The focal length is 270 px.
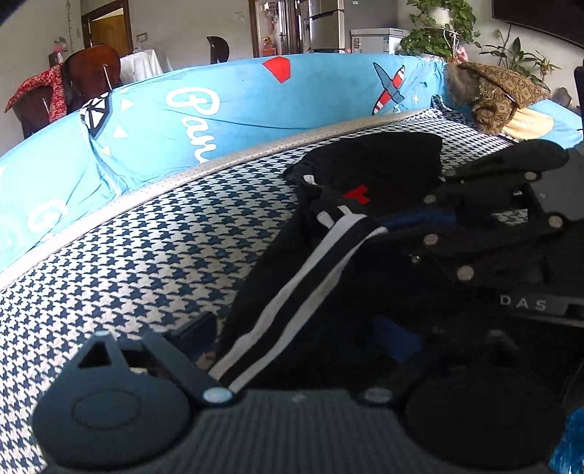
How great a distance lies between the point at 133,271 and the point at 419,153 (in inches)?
16.05

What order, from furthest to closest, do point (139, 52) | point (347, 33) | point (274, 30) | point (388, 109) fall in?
point (274, 30) → point (347, 33) → point (139, 52) → point (388, 109)

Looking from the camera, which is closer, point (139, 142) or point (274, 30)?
point (139, 142)

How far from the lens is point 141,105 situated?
32.1 cm

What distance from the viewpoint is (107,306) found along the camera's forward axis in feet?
0.723

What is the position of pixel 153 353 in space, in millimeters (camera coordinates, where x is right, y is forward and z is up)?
(-47, 75, -33)

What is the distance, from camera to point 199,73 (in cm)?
35.4

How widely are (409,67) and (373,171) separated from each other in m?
0.504

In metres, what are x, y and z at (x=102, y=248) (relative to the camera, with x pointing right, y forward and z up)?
(-0.247, 0.279, 0.004)

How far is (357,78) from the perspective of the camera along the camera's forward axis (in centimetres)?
51.0

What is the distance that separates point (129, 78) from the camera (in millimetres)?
1227

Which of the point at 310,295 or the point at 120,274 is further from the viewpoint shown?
the point at 120,274

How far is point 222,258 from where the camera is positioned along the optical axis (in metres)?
0.267

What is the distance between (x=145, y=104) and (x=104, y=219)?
0.185 meters

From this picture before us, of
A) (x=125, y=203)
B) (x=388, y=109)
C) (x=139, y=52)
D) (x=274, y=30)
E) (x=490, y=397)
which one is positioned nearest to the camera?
(x=490, y=397)

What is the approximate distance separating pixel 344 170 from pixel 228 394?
1.089ft

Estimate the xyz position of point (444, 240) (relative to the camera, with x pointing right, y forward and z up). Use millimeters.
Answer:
(67, 111, 5)

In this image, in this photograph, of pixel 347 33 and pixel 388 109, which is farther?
pixel 347 33

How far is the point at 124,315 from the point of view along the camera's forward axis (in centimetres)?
21.6

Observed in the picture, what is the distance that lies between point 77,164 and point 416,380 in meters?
0.457

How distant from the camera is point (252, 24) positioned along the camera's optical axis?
2.861 meters

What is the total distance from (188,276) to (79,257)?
0.583 feet

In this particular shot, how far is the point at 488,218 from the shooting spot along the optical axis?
11.8 cm
